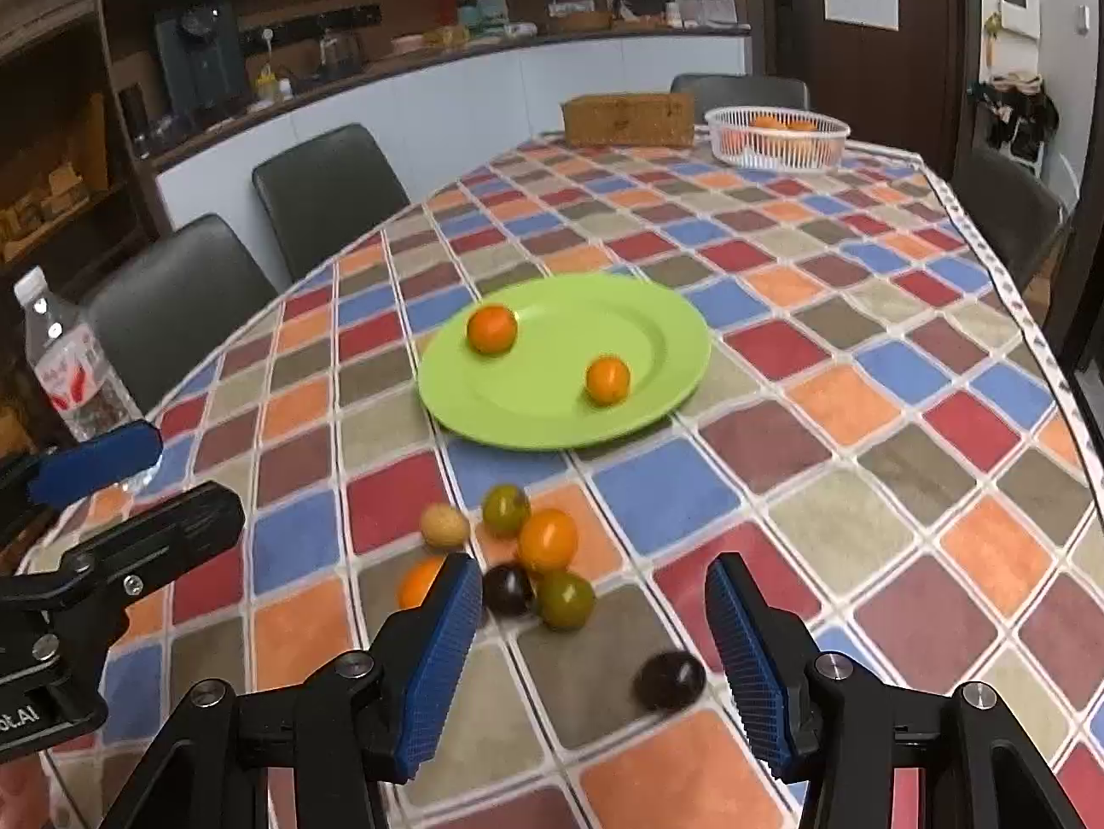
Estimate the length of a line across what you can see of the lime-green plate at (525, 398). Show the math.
Physical size ≈ 21.6 cm
Edge pixels: (418, 386), (709, 337)
Size in the image = sqrt((709 - 418)^2 + (386 - 337)^2) = 295 px
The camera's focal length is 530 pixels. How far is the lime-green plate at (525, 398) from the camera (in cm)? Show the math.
Depth = focal length * physical size / size in the image = 530 * 21.6 / 295 = 38.8 cm
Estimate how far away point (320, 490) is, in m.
0.33
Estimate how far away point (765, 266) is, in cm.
50.1
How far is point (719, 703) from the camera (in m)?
0.21
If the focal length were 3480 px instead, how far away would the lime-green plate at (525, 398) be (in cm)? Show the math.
Depth = focal length * physical size / size in the image = 3480 * 21.6 / 295 = 254.8 cm
